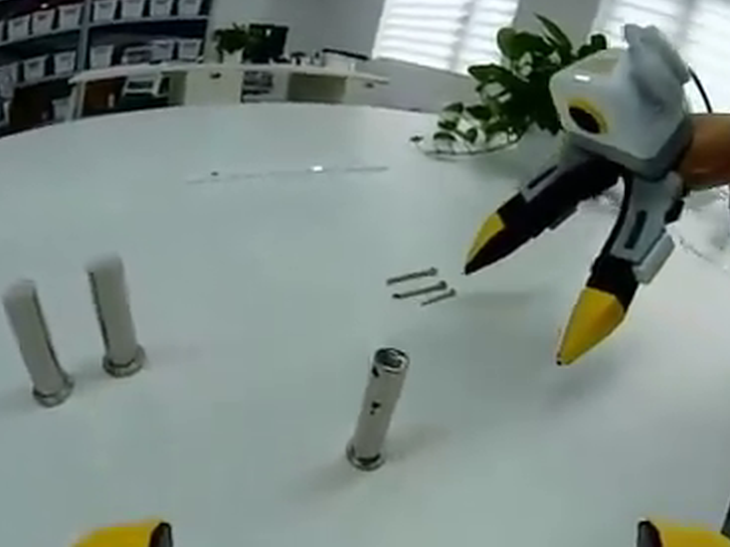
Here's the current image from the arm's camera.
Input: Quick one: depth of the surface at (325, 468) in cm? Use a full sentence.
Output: The camera is separated from the surface at (325, 468) by 17.7 cm.
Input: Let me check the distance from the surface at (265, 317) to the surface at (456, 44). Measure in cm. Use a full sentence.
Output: The actual distance between the surface at (265, 317) and the surface at (456, 44) is close to 359.2 cm.
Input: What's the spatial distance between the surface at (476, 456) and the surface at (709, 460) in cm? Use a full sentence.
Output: The real-world distance between the surface at (476, 456) and the surface at (709, 460) is approximately 19.9 cm.
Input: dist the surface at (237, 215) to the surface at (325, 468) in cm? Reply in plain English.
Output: Straight-line distance, the surface at (237, 215) to the surface at (325, 468): 28.4 cm.
